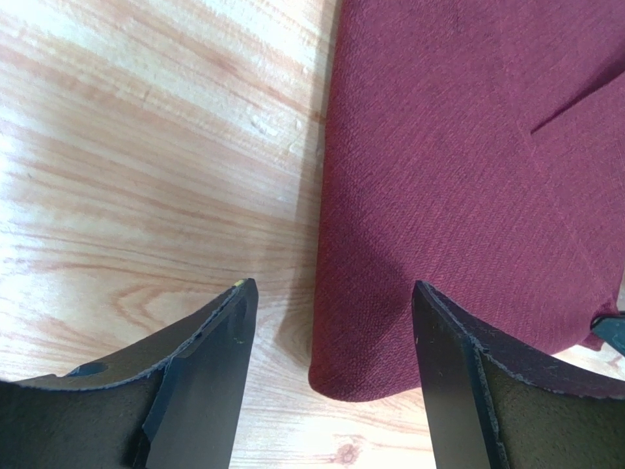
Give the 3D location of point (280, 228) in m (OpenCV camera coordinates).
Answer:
(-0.012, -0.002, 0.159)

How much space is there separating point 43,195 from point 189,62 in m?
0.06

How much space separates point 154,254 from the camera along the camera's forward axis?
0.14 meters

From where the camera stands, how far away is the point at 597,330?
0.26 m

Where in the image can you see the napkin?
(491, 176)

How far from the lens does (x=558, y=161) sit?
21.8cm

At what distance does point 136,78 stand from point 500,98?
154 millimetres

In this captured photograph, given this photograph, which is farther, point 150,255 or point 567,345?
point 567,345

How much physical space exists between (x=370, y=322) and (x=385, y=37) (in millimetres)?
109

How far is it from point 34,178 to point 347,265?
0.10 meters

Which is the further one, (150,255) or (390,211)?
(390,211)

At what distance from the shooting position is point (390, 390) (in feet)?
0.57

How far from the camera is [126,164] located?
5.11 inches

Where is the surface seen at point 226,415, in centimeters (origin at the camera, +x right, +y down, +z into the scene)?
(-2.2, 4.7, 10.9)

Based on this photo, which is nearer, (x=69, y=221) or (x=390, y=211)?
(x=69, y=221)

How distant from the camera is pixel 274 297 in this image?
16.4 centimetres

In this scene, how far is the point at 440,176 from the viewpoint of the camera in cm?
18.1

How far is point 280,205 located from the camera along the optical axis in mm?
157
